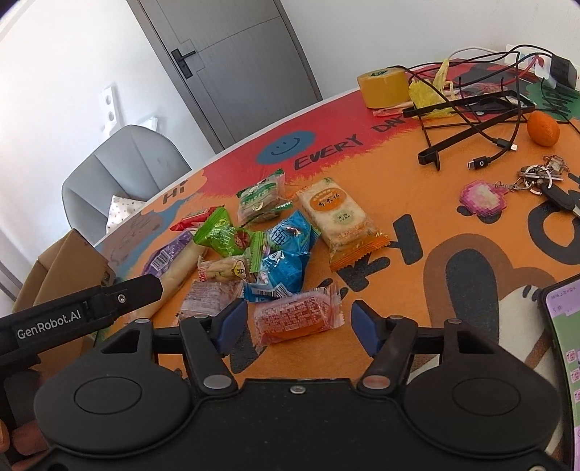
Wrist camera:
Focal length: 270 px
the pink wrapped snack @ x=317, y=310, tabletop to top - 0.024 metres
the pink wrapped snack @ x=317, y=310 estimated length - 0.056 metres
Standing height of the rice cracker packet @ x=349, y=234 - 0.024 metres
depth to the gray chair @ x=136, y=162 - 0.786 metres
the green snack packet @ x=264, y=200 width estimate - 0.053 metres
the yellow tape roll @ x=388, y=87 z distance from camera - 0.328 metres
